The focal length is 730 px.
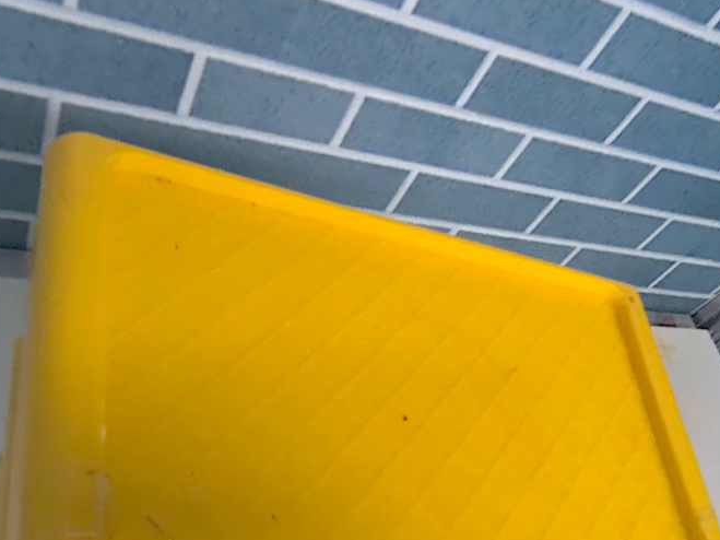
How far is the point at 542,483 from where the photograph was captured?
7.22 inches

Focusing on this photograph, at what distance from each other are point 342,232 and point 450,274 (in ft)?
0.111

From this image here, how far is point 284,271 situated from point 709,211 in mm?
550

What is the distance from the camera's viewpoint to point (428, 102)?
0.453 meters

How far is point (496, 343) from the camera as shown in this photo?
0.206m

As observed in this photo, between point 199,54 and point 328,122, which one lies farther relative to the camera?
point 328,122

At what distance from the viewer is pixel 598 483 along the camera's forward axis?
0.193 m

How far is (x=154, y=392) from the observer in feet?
0.484

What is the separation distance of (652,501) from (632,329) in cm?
5.3

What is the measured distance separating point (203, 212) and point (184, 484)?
0.222 ft

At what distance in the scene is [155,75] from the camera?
386mm

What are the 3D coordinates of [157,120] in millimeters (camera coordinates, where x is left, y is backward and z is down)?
(108, -407, -69)

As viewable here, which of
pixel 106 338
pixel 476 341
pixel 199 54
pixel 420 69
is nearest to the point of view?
pixel 106 338

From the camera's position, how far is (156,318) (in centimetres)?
15.9

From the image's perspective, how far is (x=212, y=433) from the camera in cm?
14.8

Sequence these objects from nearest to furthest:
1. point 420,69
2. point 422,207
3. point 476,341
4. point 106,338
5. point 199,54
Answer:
1. point 106,338
2. point 476,341
3. point 199,54
4. point 420,69
5. point 422,207

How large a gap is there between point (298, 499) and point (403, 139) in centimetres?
34.2

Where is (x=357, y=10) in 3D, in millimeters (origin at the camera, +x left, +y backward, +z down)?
(2, -395, -114)

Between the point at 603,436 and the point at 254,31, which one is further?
the point at 254,31

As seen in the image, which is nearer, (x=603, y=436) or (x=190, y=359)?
(x=190, y=359)

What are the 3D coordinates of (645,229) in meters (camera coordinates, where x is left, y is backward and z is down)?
(-0.232, -0.631, -0.025)

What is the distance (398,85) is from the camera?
0.437m
